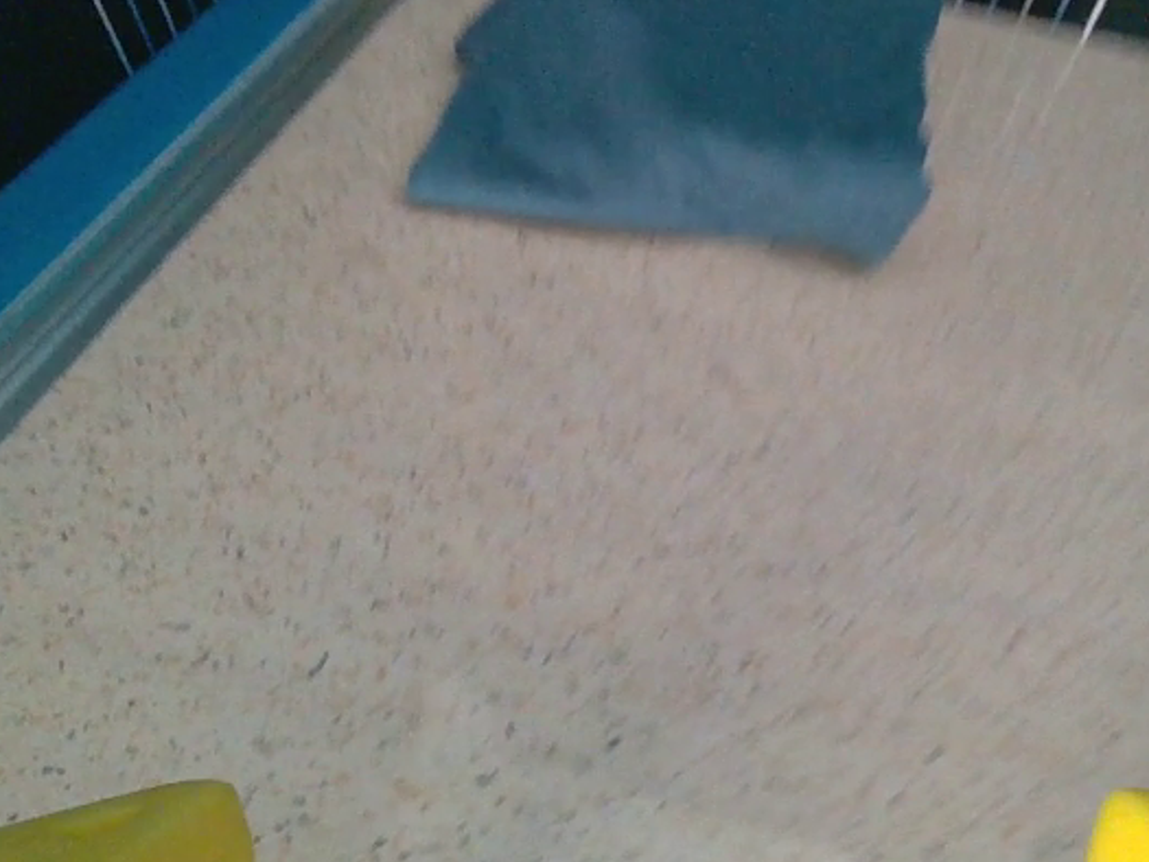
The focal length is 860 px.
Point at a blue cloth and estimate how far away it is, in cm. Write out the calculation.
Location: (749, 117)
Opposite edges: (451, 98), (925, 131)
Span in pixels = √((925 - 451)² + (131 - 98)²) = 475 px
True span ≈ 19.6 cm
Depth = focal length × true span / span in pixels = 860 × 19.6 / 475 = 35.5 cm
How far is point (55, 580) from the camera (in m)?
0.25
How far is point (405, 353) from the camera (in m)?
0.31
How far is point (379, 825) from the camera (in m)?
0.22
